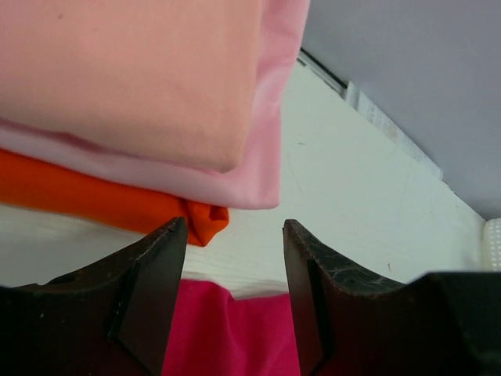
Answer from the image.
### What's the lateral misalignment of the red cloth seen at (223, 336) relative to the jaws, in cm? Reply in plain English.
Centering the tool tip on the red cloth calls for a sideways translation of 0.7 centimeters to the left.

### Depth reading at the red cloth, in cm? Reply in plain English.
The depth at the red cloth is 17.6 centimeters.

